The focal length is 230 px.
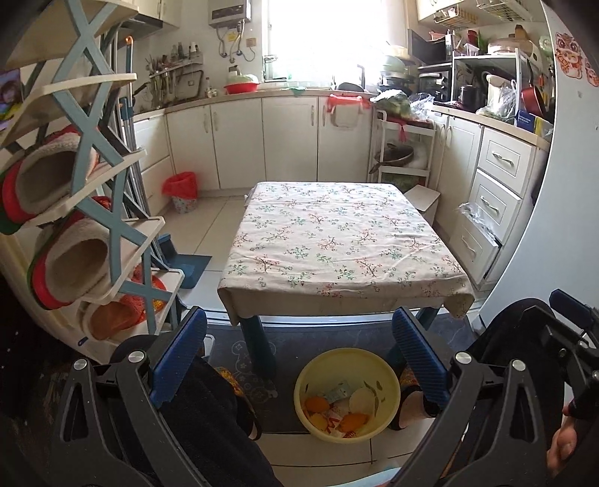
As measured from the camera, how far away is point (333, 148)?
148.2 cm

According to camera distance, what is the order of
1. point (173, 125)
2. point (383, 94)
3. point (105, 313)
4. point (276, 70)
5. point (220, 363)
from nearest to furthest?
1. point (105, 313)
2. point (220, 363)
3. point (383, 94)
4. point (173, 125)
5. point (276, 70)

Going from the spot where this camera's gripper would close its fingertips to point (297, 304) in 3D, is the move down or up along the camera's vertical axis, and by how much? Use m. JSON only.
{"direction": "down", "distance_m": 0.075}

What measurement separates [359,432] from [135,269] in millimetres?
676

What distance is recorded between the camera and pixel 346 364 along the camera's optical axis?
19.12 inches

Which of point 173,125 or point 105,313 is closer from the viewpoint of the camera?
point 105,313

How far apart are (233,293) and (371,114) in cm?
146.3

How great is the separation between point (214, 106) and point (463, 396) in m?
1.71

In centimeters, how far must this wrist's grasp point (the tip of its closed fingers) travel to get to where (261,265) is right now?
31.5

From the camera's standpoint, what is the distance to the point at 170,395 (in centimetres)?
6.3

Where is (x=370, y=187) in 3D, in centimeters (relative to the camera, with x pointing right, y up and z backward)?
(25.5, 19.8, -76.5)

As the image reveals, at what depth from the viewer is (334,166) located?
5.116 feet

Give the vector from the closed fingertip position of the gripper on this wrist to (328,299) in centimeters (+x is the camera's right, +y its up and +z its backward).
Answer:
(5.4, -6.3, -26.2)

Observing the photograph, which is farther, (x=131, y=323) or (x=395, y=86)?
(x=395, y=86)

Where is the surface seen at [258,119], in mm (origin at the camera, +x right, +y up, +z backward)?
(-262, 832, -1373)

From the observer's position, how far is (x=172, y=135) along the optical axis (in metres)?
1.39

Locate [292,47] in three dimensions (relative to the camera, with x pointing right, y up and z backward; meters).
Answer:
(-0.045, 1.712, -1.464)

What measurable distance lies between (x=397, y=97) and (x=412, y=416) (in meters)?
1.47

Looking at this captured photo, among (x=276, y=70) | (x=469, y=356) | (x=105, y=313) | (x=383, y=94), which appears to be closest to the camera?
(x=469, y=356)

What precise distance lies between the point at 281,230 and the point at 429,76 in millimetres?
1818

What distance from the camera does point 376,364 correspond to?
0.45m

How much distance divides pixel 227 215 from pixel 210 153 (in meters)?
0.49

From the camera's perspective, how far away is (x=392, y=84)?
4.844 feet

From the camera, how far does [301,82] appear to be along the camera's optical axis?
5.422ft

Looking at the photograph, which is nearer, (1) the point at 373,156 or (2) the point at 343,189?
(2) the point at 343,189

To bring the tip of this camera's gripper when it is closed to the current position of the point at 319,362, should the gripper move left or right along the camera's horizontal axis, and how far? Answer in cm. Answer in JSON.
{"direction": "right", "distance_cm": 4.6}

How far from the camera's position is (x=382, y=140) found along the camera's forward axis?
1.23 meters
